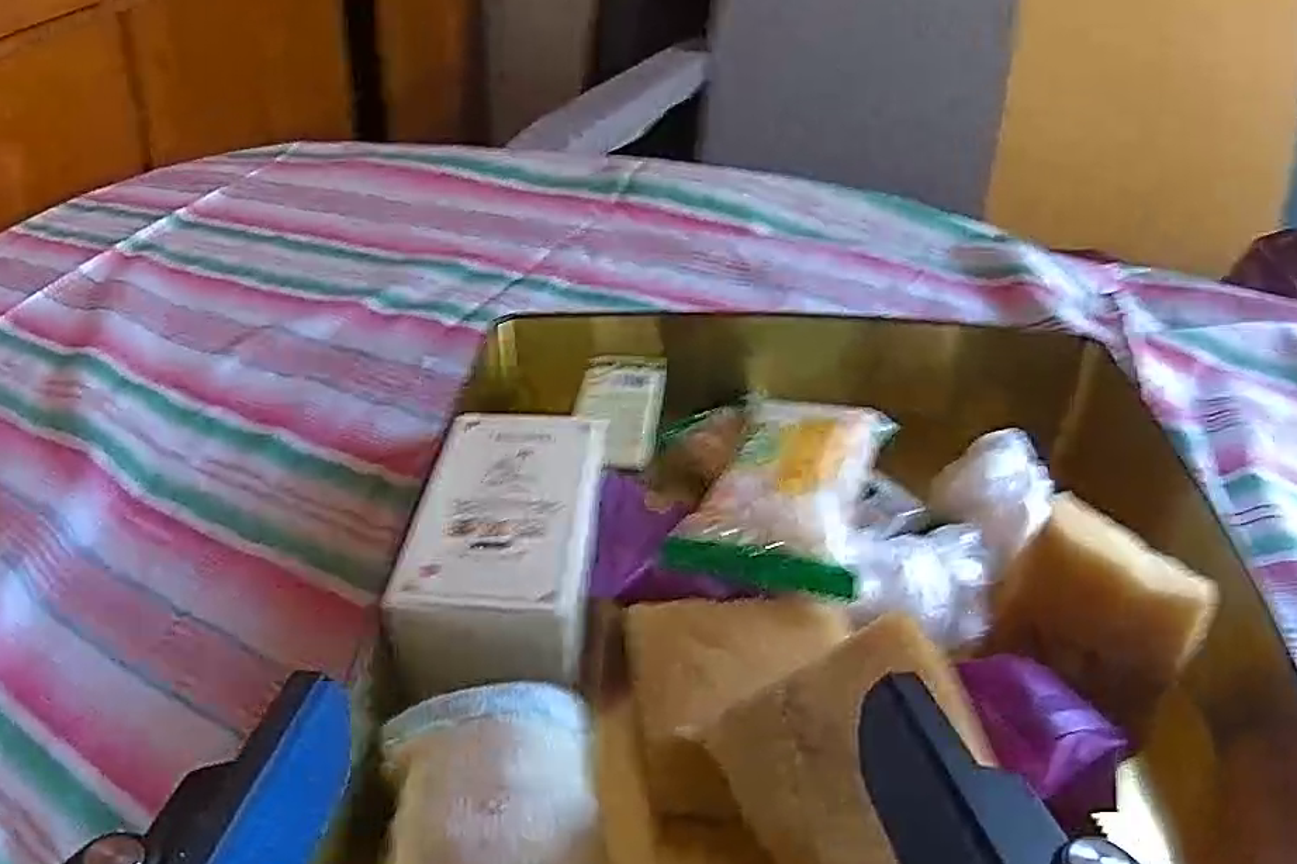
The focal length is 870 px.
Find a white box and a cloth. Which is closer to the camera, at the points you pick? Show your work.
White box: at (493, 573), depth ≈ 24.1 cm
Cloth: at (132, 452), depth ≈ 37.4 cm
Depths: 24.1 < 37.4
Closer: white box
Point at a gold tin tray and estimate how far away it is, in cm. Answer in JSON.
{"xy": [1235, 770], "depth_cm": 21.6}
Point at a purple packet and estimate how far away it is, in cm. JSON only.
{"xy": [1040, 726], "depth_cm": 20.2}
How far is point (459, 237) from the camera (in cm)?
54.9
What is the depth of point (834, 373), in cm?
37.1
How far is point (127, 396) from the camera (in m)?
0.411
